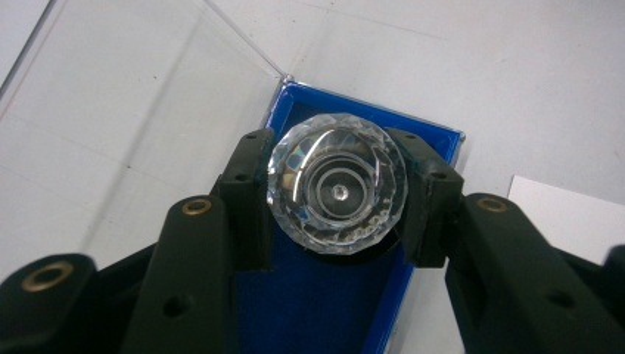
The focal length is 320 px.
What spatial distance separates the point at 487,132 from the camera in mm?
146

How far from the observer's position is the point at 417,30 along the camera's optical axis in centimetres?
16.1

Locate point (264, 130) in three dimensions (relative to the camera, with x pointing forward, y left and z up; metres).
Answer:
(0.113, 0.017, 0.016)

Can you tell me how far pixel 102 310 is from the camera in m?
0.063

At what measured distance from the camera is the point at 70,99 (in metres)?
0.190

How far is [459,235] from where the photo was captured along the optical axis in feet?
0.264

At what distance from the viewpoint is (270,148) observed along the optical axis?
10.4 centimetres

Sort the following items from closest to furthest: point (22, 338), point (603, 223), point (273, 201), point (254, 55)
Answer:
point (22, 338), point (273, 201), point (603, 223), point (254, 55)

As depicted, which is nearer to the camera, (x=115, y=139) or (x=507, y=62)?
(x=507, y=62)

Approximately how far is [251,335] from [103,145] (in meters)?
0.134

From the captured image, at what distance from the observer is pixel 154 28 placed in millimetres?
190

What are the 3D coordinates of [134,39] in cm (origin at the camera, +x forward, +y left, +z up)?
(19.0, 10.6, 8.3)

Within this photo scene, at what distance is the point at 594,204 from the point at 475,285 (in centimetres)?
10.1

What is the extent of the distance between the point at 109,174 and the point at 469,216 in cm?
18.0

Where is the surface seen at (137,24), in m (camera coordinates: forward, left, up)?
(0.192, 0.105, 0.093)

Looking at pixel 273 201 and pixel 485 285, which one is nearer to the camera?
pixel 485 285

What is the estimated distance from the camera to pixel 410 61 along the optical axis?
0.520ft

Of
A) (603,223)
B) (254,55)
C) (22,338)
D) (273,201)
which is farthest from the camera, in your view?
(254,55)

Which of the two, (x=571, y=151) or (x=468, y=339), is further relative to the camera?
(x=571, y=151)

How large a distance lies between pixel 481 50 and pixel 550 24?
34 millimetres

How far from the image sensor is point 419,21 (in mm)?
162

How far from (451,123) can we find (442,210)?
0.081 m

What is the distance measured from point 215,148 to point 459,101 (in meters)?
0.123
